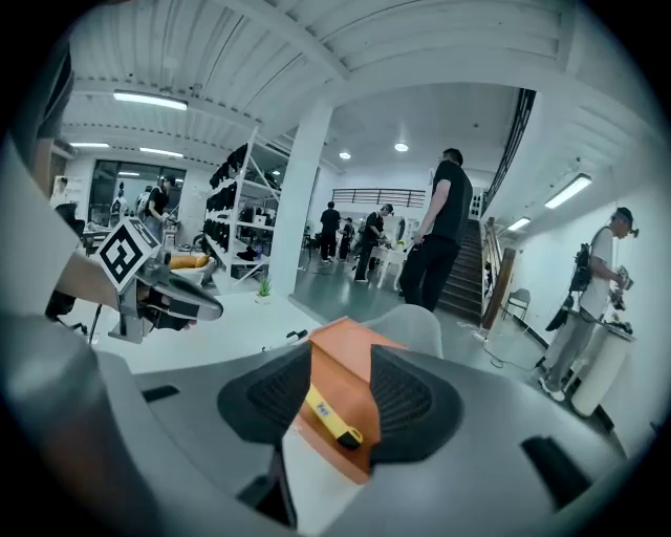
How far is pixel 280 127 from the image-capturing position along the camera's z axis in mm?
2004

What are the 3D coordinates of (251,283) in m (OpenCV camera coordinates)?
(-1.197, 0.197, 1.977)

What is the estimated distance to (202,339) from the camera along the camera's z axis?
0.295 meters

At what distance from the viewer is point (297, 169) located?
4.825ft

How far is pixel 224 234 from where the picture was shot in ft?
4.532

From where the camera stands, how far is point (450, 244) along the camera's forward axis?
98.6 cm

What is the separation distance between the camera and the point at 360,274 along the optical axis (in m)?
3.191

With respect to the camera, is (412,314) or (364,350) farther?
(412,314)

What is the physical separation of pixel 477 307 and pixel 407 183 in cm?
573.4

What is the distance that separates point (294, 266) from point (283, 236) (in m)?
0.376

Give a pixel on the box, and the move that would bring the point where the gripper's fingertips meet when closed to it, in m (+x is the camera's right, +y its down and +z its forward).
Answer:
(346, 362), offset (0.020, 0.120, 0.162)

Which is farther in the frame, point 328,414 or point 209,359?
point 209,359

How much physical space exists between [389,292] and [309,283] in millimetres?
1461

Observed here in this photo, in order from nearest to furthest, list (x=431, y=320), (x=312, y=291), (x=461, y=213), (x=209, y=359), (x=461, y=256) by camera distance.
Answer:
(x=209, y=359)
(x=431, y=320)
(x=461, y=213)
(x=312, y=291)
(x=461, y=256)

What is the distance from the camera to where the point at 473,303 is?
2.333 metres

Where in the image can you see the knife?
[332, 417]

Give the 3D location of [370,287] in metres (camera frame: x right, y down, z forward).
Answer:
(0.586, 0.353, 2.930)

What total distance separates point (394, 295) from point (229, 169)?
3.238 meters

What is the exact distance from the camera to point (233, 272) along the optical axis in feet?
5.993
